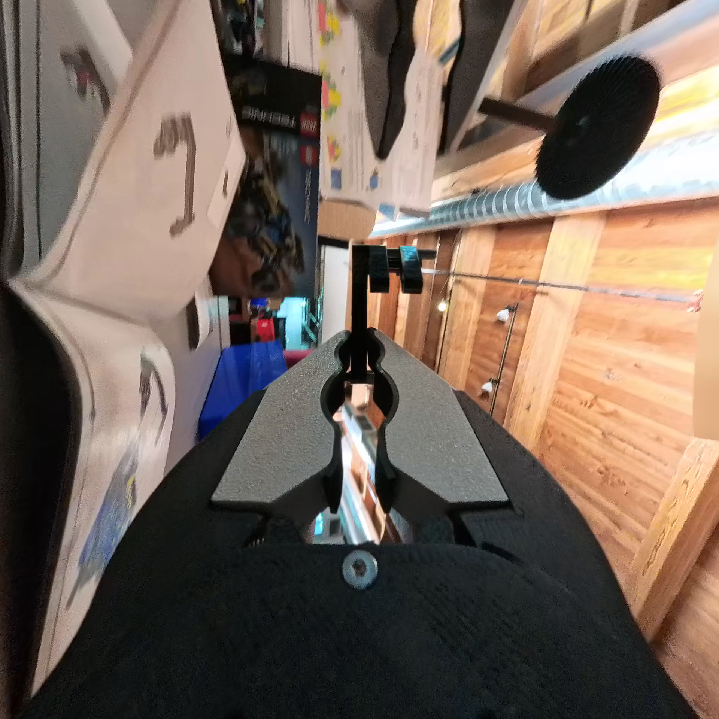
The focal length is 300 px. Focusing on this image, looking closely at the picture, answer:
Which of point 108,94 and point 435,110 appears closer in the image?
point 108,94

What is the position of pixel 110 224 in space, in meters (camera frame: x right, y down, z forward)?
(-0.088, -0.048, 0.107)

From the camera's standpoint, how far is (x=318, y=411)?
8.6 centimetres

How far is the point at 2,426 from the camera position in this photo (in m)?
0.08

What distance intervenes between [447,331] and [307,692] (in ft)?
13.11

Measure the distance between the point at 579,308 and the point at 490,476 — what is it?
3228 mm

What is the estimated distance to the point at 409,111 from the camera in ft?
1.99

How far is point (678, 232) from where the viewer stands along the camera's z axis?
6.611ft

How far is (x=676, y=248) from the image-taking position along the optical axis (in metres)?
2.02

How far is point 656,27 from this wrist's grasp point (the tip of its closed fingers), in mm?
2109

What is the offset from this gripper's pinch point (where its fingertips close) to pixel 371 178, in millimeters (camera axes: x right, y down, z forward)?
(23, -326, 414)

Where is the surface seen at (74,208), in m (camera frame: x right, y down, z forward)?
(-0.085, -0.045, 0.090)

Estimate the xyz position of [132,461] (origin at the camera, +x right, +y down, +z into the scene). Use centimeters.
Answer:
(-9.8, 4.4, 13.0)

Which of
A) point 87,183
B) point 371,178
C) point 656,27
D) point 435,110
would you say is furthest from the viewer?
point 656,27

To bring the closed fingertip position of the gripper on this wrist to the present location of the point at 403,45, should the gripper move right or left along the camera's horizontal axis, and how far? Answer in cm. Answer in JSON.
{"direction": "right", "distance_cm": 2.0}

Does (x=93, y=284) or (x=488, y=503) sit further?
(x=93, y=284)

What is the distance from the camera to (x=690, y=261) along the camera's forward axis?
77.42 inches

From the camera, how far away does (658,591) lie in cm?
191.8

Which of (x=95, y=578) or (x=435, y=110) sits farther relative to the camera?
(x=435, y=110)

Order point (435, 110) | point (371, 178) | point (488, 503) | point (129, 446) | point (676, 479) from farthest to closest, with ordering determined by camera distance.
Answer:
point (676, 479), point (435, 110), point (371, 178), point (129, 446), point (488, 503)

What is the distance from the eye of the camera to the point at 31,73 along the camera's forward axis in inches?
3.56

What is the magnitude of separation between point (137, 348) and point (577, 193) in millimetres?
1417

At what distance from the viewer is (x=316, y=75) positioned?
343 millimetres

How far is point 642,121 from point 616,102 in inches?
4.79

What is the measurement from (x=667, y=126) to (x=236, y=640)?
103.90 inches

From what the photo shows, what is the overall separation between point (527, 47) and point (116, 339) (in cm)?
456.9

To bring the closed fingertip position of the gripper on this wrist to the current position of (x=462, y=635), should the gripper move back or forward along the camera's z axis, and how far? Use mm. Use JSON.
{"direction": "back", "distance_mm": 110}
